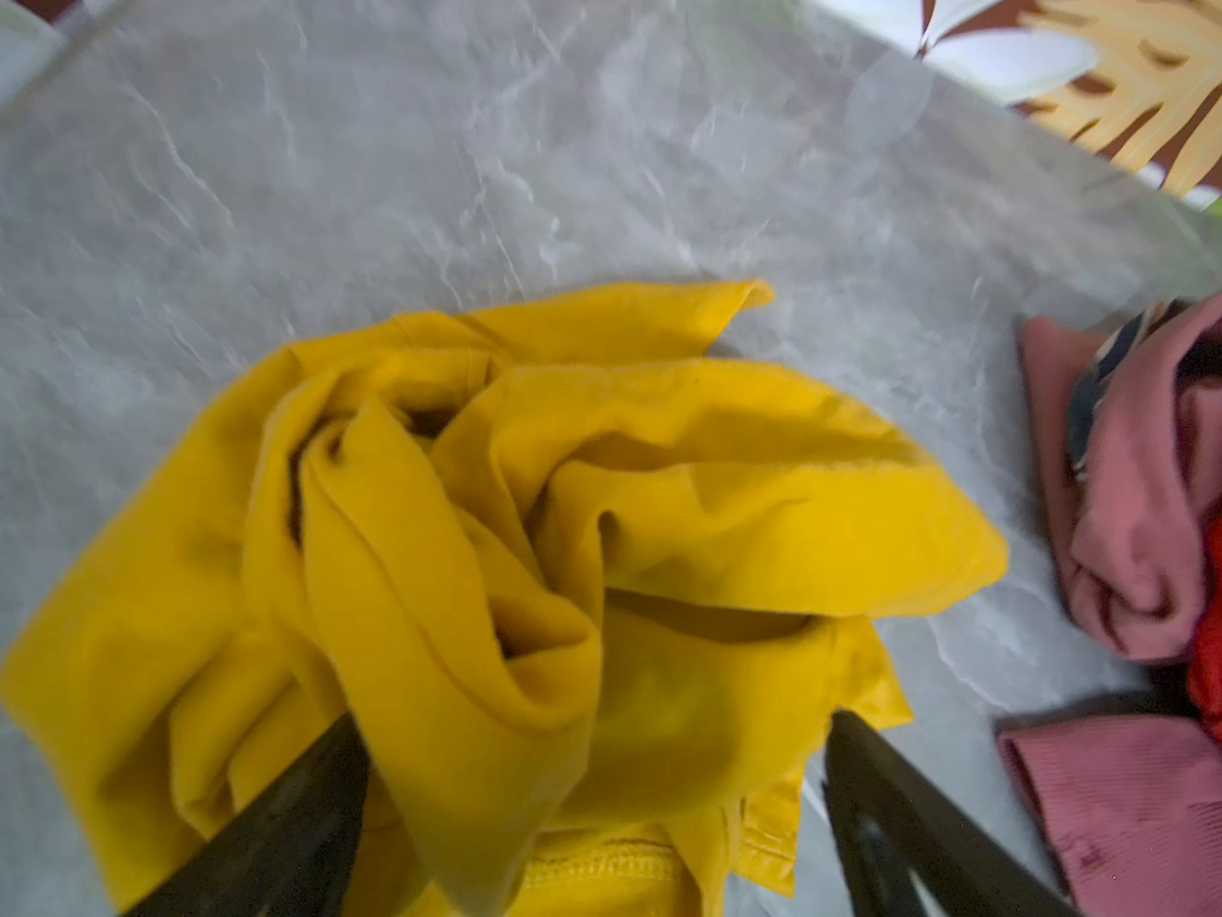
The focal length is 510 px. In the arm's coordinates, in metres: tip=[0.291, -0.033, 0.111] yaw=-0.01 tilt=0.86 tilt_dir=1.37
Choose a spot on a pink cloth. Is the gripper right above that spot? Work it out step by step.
Pink cloth: pixel (1151, 816)
Going straight down, the gripper lands at: (527, 711)
Gap right in the picture ≈ 0.252 m
Gap up in the picture ≈ -0.040 m
Picture right, in the arm's axes = (cos(yaw), sin(yaw)) = (cos(-0.01), sin(-0.01)) = (1.000, -0.010)
Picture up, in the arm's axes = (-sin(yaw), cos(yaw)) = (0.010, 1.000)
Move = gap right · picture right + gap up · picture up = 0.252 · (1.000, -0.010) + (-0.040) · (0.010, 1.000) = (0.252, -0.043) m
Target = tip + move = (0.291, -0.033) + (0.252, -0.043) = (0.543, -0.076) m
Length of the move = √(0.252² + (-0.043)²) = 0.256 m
Lined up (within 0.02 m)? 0.256 ≥ 0.02, so no
